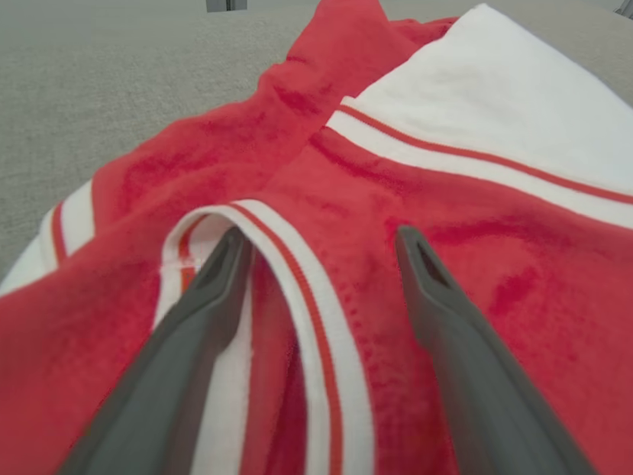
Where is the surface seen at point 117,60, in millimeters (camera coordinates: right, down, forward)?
(-110, -97, 202)

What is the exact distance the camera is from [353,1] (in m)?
0.182

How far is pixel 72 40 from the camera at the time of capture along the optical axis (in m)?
0.219

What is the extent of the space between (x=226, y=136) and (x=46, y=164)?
0.071m

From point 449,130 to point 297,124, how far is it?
0.061m

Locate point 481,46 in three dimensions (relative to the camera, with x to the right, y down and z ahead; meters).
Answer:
(0.070, -0.081, 0.148)

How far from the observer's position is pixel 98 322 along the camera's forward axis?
9.4cm

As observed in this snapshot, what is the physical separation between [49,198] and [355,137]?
0.112m

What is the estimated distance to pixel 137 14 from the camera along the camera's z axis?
19.16 inches

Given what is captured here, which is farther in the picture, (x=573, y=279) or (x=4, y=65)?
(x=4, y=65)

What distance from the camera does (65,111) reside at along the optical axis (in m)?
0.167

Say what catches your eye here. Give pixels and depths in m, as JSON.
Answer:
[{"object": "garment", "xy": [534, 176], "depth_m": 0.120}]

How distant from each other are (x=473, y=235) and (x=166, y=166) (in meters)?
0.102

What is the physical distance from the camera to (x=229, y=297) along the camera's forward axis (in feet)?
0.271

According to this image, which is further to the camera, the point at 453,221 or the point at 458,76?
the point at 458,76

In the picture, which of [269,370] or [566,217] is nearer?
[269,370]

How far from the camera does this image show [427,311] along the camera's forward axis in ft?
0.260

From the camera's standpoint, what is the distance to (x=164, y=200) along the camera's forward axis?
0.109m
